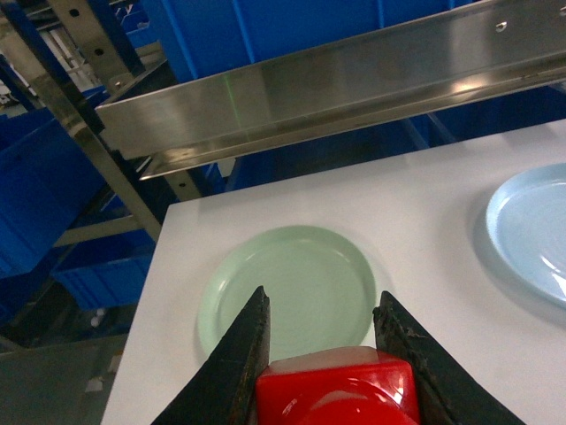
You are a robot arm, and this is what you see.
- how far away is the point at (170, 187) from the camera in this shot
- I'd estimate 71.2 cm.
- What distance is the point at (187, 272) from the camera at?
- Maybe 45.6 cm.
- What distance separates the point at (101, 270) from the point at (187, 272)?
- Approximately 71.5 cm.
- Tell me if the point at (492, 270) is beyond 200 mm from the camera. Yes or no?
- Yes.
